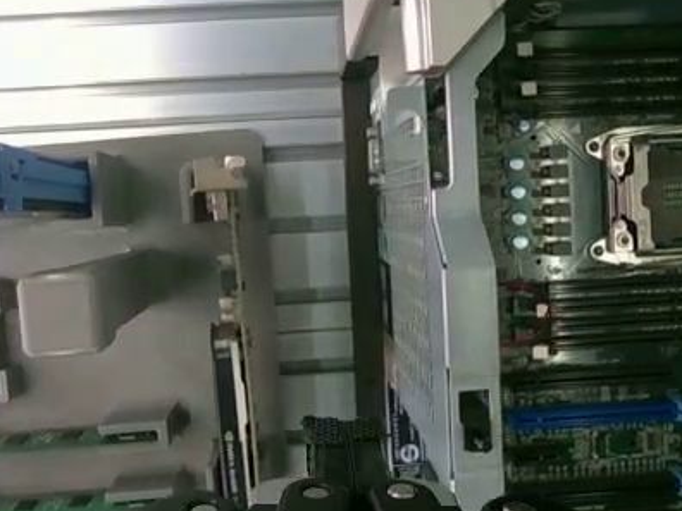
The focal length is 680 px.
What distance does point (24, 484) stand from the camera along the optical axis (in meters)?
0.37

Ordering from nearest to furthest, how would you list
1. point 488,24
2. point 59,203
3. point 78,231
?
point 488,24
point 59,203
point 78,231

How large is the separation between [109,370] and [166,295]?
2.04 inches

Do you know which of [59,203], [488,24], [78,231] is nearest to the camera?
[488,24]

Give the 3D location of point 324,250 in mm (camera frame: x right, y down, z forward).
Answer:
(-9, -3, 380)

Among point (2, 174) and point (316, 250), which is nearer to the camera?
point (2, 174)

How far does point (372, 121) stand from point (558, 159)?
102 millimetres

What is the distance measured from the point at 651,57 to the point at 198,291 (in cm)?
27.4

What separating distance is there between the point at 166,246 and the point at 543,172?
20.6 centimetres

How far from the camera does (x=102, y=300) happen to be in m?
0.23

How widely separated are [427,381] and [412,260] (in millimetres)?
47

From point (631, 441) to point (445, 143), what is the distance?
241mm

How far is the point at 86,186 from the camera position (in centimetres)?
32.6

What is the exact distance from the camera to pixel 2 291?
35.4 cm

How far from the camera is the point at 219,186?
0.25 m

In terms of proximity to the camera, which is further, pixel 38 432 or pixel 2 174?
pixel 38 432

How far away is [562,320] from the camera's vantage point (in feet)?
1.21

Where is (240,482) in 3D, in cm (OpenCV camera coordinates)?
(-4.5, 10.1, 30.4)

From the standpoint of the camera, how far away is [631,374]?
37.5 centimetres

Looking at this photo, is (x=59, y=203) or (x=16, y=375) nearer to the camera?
(x=59, y=203)

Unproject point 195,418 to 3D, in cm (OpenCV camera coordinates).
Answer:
(-8.0, 8.9, 37.1)

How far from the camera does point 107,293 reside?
241 millimetres

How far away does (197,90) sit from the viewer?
370 millimetres
